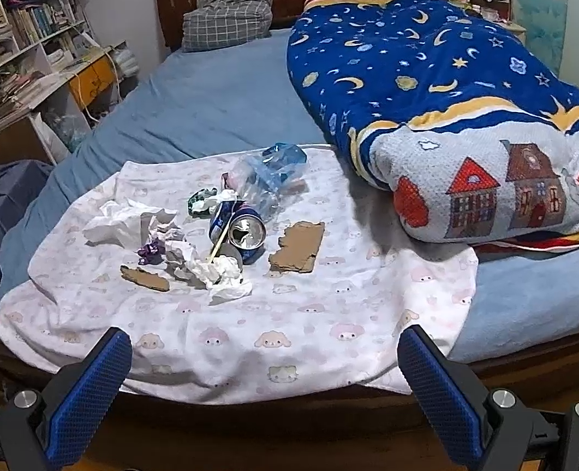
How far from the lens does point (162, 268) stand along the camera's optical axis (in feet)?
1.686

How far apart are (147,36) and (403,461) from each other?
257.3 centimetres

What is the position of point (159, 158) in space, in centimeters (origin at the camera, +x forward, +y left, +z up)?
(78.6, 32.7, 19.4)

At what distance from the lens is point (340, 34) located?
43.76 inches

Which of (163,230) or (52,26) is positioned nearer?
(163,230)

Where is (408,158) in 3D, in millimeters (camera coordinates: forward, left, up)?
(373, -141, 90)

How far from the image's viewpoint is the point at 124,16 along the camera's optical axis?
1738 millimetres

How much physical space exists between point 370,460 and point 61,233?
0.876 metres

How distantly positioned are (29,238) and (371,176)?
77.1cm

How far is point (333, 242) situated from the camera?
0.504 meters

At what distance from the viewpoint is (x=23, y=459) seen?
0.148ft

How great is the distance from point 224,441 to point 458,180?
77.5 centimetres

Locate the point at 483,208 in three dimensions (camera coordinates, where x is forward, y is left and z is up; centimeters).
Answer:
(35.8, -23.6, 3.2)

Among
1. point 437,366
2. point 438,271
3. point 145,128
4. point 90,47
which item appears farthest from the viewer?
point 90,47

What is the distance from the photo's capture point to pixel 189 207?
1.970 feet

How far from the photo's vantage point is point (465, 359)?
31.4cm

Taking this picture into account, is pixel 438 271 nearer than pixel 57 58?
Yes

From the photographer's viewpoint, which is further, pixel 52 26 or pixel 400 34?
pixel 52 26

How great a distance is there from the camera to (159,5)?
1663 millimetres

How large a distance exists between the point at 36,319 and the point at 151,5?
218.2cm

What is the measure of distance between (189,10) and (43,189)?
156.1cm

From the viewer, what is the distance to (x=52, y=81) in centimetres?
119.2

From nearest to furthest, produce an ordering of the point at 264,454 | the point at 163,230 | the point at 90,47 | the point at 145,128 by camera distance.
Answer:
the point at 163,230
the point at 264,454
the point at 145,128
the point at 90,47
